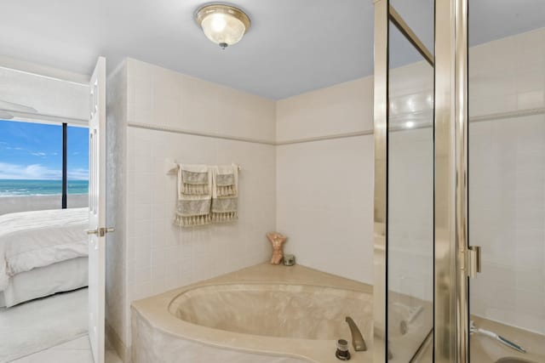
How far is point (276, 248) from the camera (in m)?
2.912
